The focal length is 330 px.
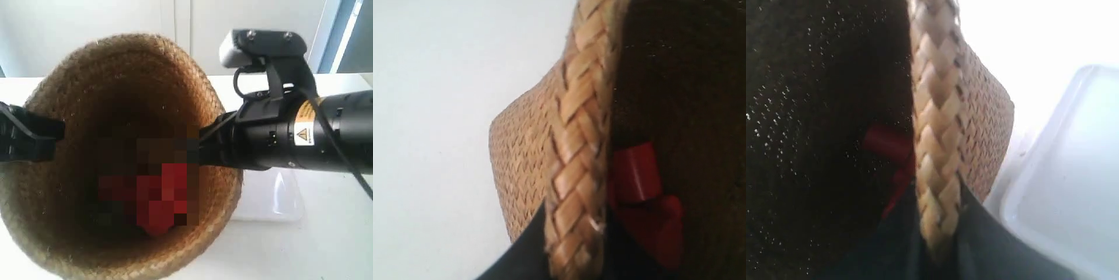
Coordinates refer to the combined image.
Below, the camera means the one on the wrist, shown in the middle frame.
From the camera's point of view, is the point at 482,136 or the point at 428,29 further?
the point at 428,29

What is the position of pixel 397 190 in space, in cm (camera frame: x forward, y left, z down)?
(37.4, 17.7, 5.5)

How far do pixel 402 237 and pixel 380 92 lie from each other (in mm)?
206

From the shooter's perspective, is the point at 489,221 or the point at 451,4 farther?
the point at 451,4

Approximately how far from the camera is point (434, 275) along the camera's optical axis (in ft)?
1.083

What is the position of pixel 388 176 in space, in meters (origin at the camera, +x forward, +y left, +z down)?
(0.382, 0.191, 0.041)

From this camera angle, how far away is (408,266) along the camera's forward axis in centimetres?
33.2

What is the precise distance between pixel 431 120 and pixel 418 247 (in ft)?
0.523

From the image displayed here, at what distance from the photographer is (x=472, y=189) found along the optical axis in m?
0.384

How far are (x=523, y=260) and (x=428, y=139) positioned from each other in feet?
1.241

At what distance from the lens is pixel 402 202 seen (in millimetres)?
367

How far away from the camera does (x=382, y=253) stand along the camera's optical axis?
0.336 meters

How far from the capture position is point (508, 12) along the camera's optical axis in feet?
1.915

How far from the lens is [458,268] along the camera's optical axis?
13.23 inches

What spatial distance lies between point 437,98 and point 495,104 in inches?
3.04

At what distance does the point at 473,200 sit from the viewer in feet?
1.234

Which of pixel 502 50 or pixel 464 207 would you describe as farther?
pixel 502 50

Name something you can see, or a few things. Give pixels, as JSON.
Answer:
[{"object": "basket", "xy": [524, 167]}]
